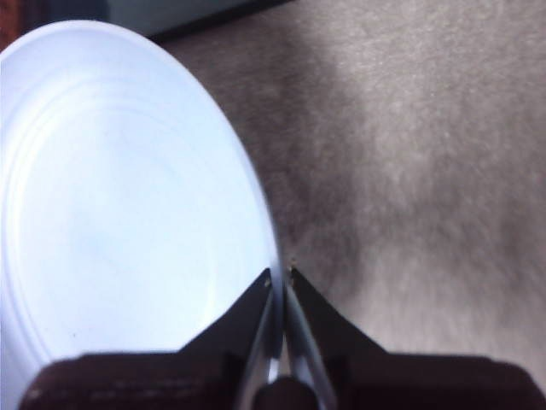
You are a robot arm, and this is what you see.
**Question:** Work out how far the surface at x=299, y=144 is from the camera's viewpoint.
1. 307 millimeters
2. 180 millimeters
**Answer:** 2

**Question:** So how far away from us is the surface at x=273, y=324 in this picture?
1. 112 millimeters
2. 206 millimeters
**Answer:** 1

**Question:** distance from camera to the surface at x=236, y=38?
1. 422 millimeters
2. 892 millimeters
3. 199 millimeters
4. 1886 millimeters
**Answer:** 3

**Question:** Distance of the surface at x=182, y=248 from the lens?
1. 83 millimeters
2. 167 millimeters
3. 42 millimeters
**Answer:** 2

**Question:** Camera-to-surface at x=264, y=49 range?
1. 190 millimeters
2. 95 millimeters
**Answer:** 1

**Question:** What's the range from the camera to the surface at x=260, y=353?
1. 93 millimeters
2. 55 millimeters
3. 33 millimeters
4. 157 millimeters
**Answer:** 1

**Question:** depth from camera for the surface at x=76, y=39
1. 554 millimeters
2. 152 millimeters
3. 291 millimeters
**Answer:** 2

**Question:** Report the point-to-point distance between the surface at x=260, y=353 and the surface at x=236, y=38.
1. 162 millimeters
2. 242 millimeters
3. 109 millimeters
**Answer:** 1

